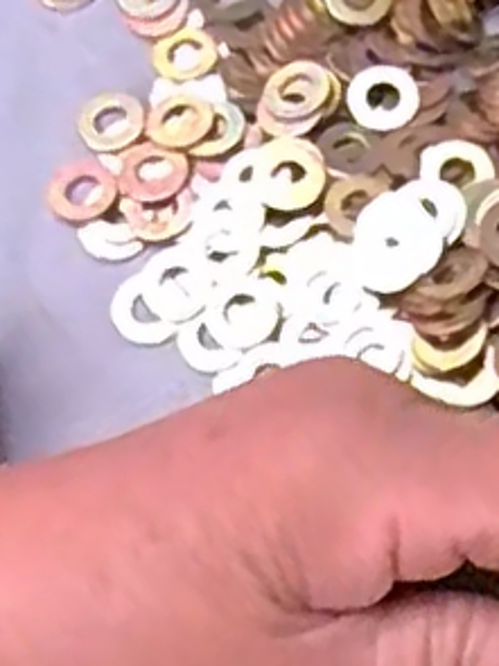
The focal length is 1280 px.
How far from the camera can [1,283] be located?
0.296m

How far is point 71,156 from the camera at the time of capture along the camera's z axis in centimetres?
30.7

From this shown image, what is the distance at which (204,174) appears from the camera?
0.301 meters

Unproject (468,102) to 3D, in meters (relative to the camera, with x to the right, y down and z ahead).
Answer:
(0.053, -0.055, 0.303)

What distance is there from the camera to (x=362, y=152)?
29.8 centimetres

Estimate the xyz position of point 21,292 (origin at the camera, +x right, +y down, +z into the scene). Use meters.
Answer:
(-0.051, -0.009, 0.296)

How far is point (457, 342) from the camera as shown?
0.892 ft

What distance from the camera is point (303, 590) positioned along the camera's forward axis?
0.653ft

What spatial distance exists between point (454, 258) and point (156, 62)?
0.092 m

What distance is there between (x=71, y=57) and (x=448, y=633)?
0.177 metres

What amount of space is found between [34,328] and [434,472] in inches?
4.92

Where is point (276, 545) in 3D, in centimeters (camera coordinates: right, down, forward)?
(0.4, 3.2, 19.4)

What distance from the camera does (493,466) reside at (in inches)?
7.84

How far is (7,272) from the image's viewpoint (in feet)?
0.975

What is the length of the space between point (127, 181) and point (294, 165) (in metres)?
0.040

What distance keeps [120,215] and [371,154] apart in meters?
0.060

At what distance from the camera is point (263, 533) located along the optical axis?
0.194 m
